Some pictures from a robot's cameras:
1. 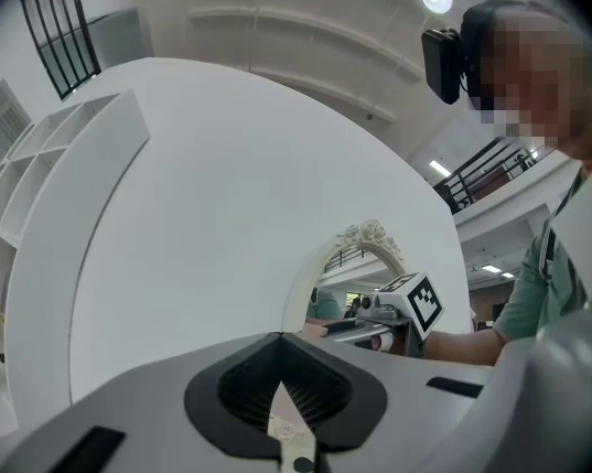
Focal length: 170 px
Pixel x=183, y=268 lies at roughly 388mm from the camera.
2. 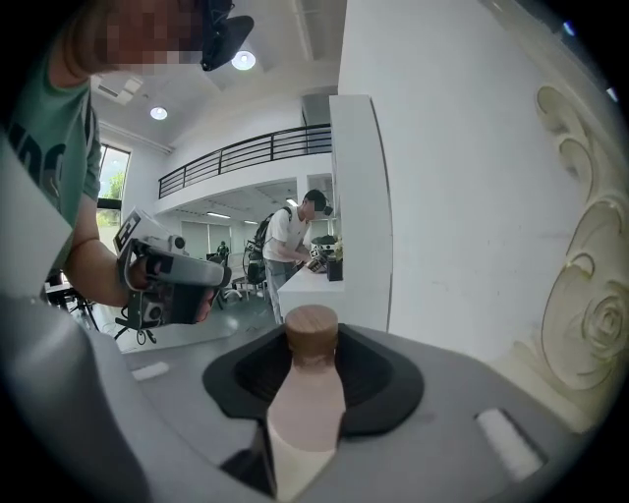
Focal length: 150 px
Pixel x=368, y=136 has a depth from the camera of 640mm.
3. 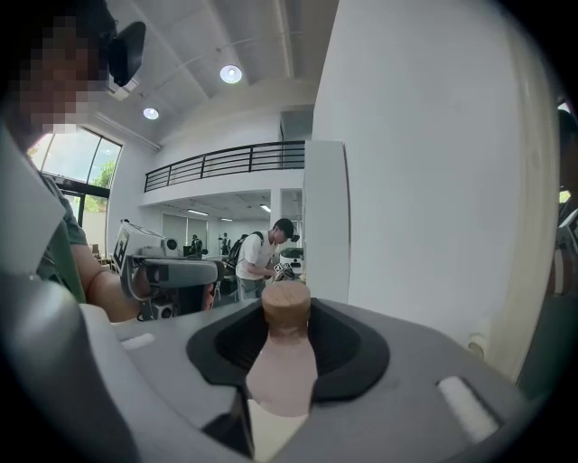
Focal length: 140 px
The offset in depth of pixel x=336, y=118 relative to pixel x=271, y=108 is -2095mm.
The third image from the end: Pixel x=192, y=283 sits 379mm from the camera.
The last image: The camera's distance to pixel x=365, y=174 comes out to 494mm.
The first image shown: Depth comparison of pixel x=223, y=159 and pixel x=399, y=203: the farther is pixel x=399, y=203.
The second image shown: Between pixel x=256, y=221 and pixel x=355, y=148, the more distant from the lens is pixel x=256, y=221.
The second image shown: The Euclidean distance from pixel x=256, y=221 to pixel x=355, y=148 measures 5667mm.
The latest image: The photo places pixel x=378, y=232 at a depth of 414mm.
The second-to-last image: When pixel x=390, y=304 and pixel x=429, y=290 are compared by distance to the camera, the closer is pixel x=429, y=290.
